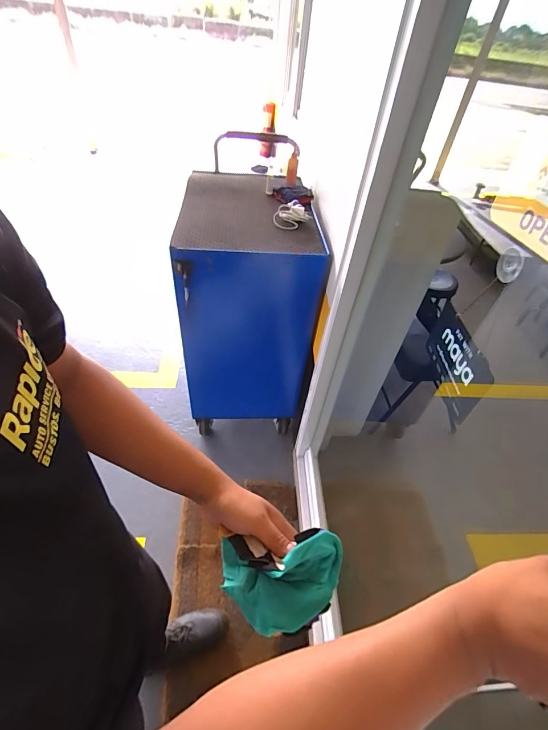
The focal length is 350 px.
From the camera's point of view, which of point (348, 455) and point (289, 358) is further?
point (348, 455)

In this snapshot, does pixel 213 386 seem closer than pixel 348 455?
Yes

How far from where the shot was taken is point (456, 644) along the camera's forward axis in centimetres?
23.9

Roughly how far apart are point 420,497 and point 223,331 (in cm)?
111.2

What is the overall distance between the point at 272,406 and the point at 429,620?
1266 millimetres

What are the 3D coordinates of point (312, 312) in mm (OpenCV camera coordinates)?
(135, -185, 1236)

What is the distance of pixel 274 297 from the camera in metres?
1.20

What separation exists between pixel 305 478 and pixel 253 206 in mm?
1091

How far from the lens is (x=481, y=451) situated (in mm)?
1596

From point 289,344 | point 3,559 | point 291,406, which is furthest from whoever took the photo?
point 291,406

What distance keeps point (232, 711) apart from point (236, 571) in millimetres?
209

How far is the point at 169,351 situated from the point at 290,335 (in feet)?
4.71

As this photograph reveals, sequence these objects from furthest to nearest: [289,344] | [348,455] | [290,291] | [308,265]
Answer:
[348,455], [289,344], [290,291], [308,265]

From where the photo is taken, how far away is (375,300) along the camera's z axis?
1223mm

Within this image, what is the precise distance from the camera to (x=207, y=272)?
1.09 m

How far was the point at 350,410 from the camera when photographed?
1.54 meters

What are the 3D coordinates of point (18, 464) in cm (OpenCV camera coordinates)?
(-15.5, 6.1, 21.3)

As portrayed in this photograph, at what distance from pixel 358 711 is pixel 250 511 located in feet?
0.71

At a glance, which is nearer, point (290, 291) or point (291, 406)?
point (290, 291)

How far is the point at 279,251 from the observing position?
1.02m

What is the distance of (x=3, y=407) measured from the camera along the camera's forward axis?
0.696 feet

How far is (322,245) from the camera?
1082mm

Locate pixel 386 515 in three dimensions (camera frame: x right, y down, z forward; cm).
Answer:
(49.3, 65.8, 154.4)
